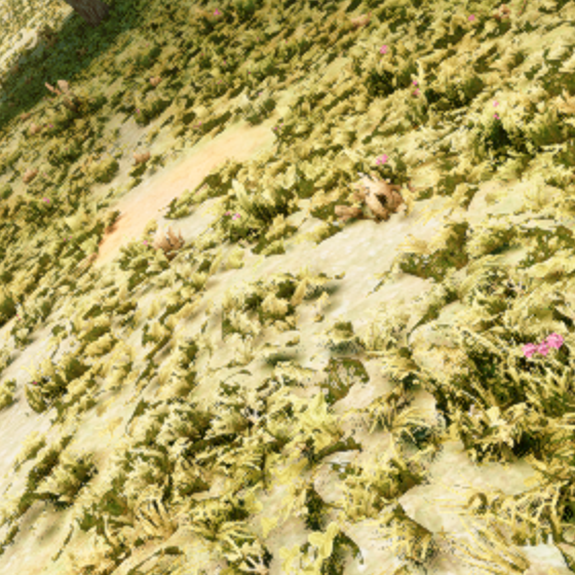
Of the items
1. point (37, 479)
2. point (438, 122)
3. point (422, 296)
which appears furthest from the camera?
point (438, 122)

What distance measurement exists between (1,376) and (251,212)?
3.17 m

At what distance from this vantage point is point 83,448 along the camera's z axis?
4.43 meters

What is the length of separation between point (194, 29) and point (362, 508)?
12114 millimetres

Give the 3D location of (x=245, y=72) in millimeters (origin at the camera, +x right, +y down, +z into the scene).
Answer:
(-692, -3498, 10252)

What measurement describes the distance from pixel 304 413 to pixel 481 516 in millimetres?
1051

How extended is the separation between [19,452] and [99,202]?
5.49 m

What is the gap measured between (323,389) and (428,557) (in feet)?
3.99

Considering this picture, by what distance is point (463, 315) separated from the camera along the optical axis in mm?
3699

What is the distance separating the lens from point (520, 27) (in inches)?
257

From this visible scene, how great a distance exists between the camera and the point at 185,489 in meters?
3.39

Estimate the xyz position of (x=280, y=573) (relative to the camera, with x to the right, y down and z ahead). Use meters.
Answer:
(-0.06, 1.06, 2.76)

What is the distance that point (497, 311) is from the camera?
3488mm

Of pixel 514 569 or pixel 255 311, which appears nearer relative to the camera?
pixel 514 569

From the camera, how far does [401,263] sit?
428 cm

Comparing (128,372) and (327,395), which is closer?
(327,395)

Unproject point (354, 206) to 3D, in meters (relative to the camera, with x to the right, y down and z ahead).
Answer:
(0.49, -0.67, 5.25)

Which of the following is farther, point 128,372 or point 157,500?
point 128,372

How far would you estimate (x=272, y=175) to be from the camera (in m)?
7.11

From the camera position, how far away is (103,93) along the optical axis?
13168mm

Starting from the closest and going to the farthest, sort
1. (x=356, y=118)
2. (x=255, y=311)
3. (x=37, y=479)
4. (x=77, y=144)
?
(x=37, y=479), (x=255, y=311), (x=356, y=118), (x=77, y=144)

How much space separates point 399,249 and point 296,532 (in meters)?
2.07

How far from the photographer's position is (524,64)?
5781 mm
